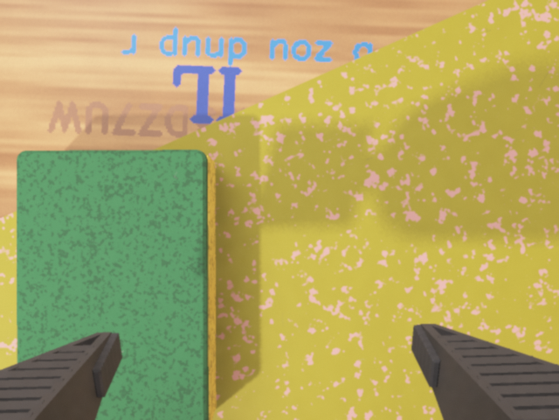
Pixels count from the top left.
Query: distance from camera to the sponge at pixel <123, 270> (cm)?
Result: 15.8 cm
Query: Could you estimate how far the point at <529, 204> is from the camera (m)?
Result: 0.182 m
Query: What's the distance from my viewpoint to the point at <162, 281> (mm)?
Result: 157 mm
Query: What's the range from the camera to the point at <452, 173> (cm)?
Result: 18.2 cm
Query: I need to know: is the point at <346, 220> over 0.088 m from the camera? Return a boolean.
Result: true
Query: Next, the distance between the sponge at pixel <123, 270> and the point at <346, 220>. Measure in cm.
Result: 8.3 cm
